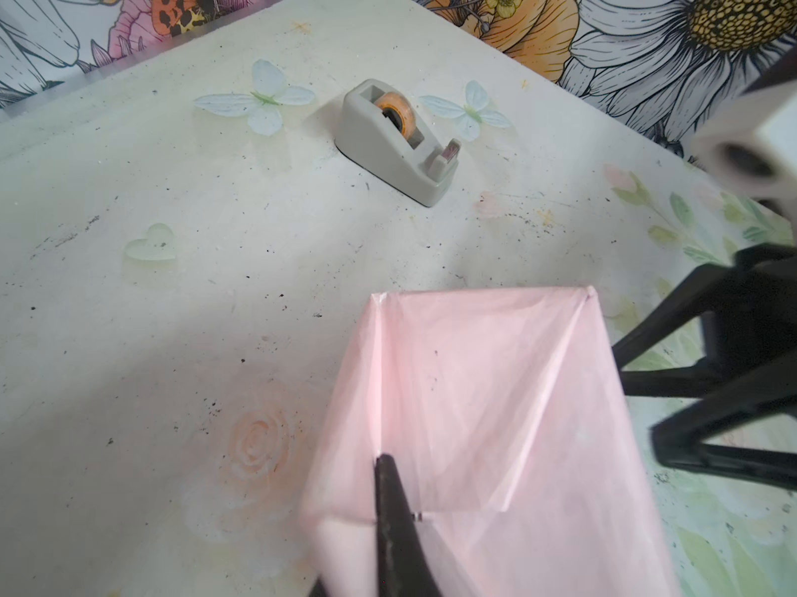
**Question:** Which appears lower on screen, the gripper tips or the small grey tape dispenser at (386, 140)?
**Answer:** In the image, the gripper tips appear lower than the small grey tape dispenser at (386, 140).

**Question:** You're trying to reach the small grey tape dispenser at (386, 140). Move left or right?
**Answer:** Easy: right.

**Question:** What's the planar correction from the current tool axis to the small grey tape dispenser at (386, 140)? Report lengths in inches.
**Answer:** Move 0.5 inches to the right and 2.5 inches up.

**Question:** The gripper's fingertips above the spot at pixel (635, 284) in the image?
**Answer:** No.

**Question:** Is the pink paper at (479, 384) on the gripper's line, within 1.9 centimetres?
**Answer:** no

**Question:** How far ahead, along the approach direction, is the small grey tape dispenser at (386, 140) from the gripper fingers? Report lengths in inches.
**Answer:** Roughly 10.2 inches ahead of the tips.

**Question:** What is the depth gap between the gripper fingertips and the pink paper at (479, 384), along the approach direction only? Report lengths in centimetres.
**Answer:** Around 2.2 centimetres to go.

